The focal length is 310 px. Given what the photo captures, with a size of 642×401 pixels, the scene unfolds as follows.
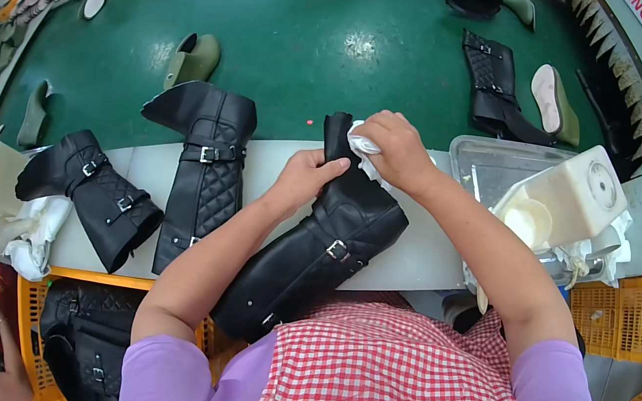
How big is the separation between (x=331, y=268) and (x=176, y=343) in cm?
24.0

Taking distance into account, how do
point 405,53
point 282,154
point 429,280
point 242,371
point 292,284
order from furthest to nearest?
point 405,53, point 282,154, point 429,280, point 292,284, point 242,371

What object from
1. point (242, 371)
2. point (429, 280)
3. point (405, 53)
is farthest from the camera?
point (405, 53)

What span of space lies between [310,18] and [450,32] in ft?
1.216

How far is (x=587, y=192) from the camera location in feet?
1.090

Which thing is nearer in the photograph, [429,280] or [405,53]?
[429,280]

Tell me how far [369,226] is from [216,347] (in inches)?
17.51

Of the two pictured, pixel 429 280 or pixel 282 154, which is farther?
pixel 282 154

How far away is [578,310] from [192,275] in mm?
1799

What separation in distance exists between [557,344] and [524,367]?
0.140 ft

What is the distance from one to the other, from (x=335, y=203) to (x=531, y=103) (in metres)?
0.630

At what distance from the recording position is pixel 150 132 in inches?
23.06

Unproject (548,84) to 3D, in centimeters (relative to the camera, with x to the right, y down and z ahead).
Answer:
(56.8, -32.5, 58.2)

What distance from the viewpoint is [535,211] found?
1.402 feet

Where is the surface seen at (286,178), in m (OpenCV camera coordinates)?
(-0.045, -0.029, 0.390)

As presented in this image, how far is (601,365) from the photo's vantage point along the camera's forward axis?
110.2cm

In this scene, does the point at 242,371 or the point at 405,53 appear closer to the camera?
the point at 242,371

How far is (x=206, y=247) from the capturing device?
1.103ft

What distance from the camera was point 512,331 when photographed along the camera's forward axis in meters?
0.280

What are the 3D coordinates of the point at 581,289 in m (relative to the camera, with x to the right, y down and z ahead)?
(1.389, 0.449, 1.135)

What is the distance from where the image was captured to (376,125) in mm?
374

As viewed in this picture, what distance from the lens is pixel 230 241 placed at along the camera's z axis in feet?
1.140

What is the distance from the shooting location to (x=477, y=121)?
0.591 meters
